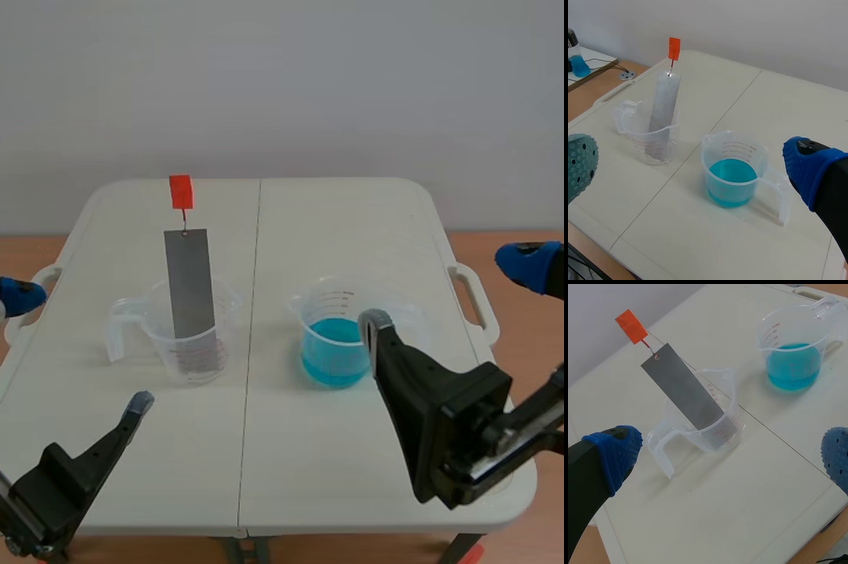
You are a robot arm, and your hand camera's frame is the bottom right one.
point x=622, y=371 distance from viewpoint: 53 centimeters
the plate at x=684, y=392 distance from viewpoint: 31 centimeters
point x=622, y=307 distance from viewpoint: 67 centimeters
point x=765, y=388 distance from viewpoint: 37 centimeters
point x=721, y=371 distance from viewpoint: 42 centimeters
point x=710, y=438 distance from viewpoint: 30 centimeters
